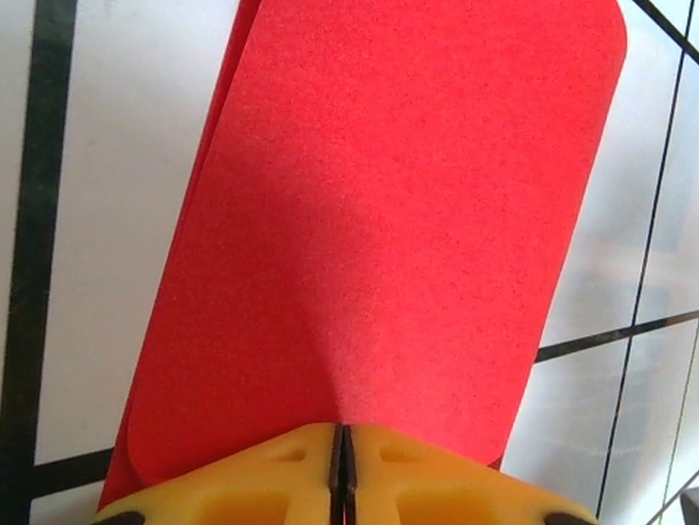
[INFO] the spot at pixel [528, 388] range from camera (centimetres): 15.3
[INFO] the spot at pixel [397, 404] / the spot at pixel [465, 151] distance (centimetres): 4.6
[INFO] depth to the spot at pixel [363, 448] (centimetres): 8.1
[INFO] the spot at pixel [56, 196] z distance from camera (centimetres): 5.9
